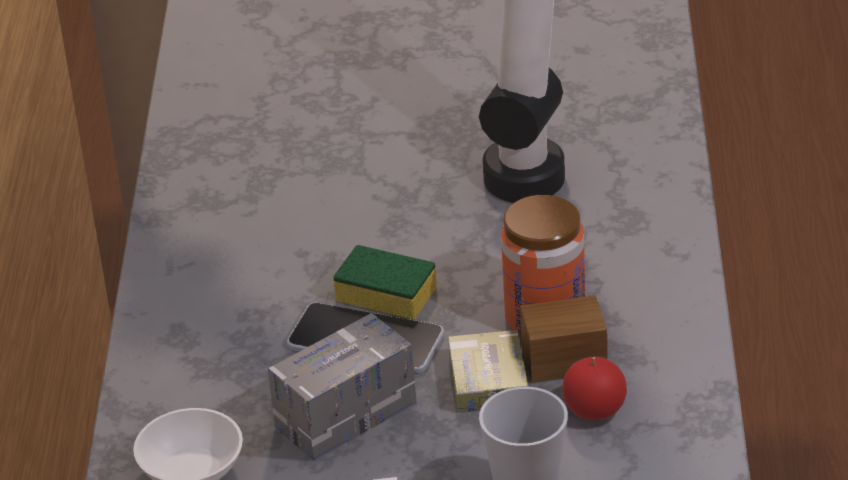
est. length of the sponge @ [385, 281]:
0.10 m
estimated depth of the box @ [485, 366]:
2.52 m
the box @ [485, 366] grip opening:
0.07 m
